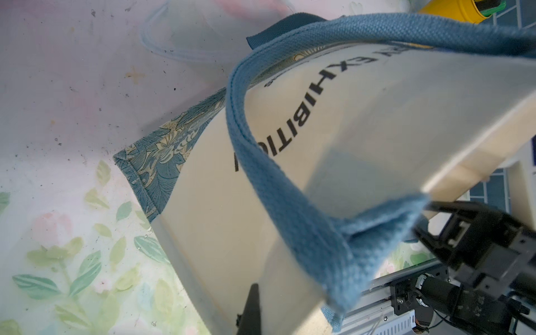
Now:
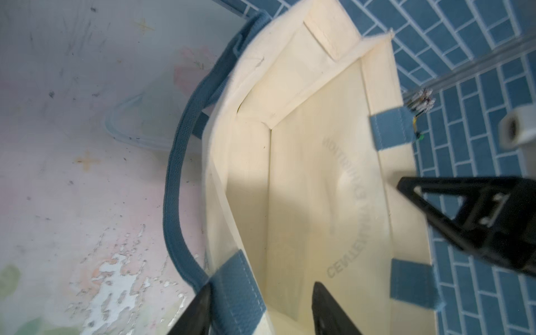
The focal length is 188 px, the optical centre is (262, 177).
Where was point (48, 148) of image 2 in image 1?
[103, 64]
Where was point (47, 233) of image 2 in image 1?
[119, 137]
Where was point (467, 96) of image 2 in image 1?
out of view
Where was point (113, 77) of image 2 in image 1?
out of view
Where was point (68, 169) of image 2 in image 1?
[122, 83]
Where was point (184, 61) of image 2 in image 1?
out of view
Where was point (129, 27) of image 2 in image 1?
out of view
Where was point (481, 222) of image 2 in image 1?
moved
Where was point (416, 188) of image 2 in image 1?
moved
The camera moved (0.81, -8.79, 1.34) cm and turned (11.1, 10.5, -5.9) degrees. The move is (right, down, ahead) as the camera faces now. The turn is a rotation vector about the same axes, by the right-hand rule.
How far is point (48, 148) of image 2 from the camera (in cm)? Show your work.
Same point in image 1: (103, 64)
Lens distortion: small, but non-square pixels can throw off triangulation
Depth: about 22.6 cm
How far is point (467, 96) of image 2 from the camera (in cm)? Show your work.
Same point in image 1: out of view, so can't triangulate
Depth: about 56.4 cm
